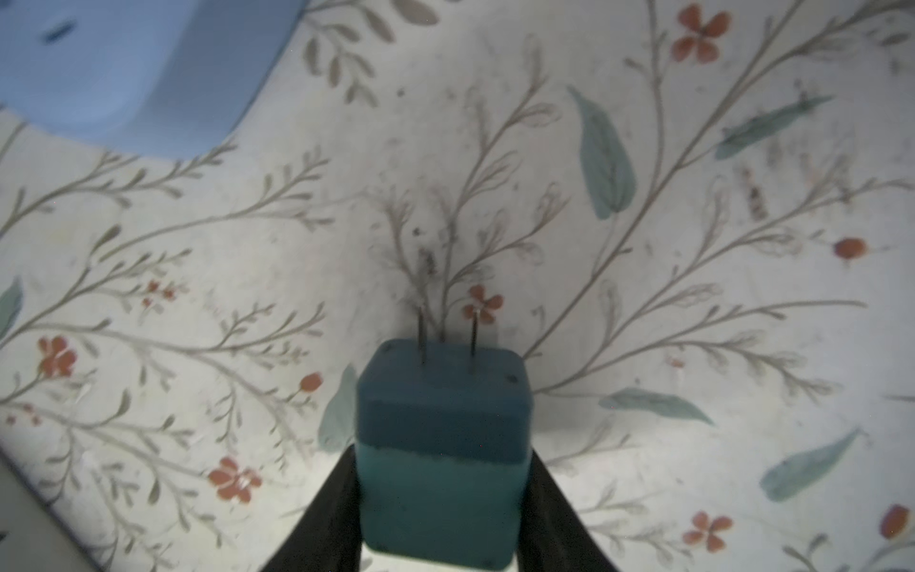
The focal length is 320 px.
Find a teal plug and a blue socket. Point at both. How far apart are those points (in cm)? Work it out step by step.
Teal plug: at (440, 416), depth ≈ 7.0 cm
Blue socket: at (98, 64), depth ≈ 6.7 cm
Difference across the image ≈ 10.0 cm
Depth difference = 7.0 − 6.7 = 0.3 cm
Straight-line distance = √(difference across the image² + depth difference²) = √(10.0² + 0.3²) = 10.0 cm
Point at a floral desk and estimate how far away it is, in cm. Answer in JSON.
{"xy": [694, 298], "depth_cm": 9.3}
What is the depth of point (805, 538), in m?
0.103
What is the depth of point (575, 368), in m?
0.100
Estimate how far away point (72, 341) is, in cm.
11.3
